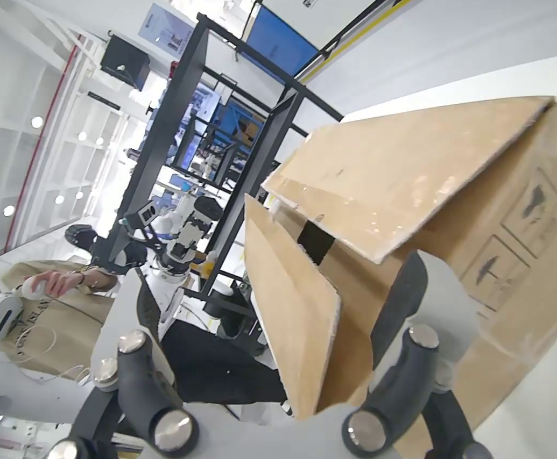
Can you see whether pixel [262, 163] or pixel [410, 289] is farther from the camera?
a: pixel [410, 289]
b: pixel [262, 163]
=> b
Compared with pixel [151, 355], is pixel [33, 296] farther from the camera?
a: Yes
b: No
=> a
When you look at this photo, can you tell me which of the two, pixel [61, 299] or pixel [417, 352], is positioned farther away from the camera that took it?
a: pixel [61, 299]
b: pixel [417, 352]
=> a
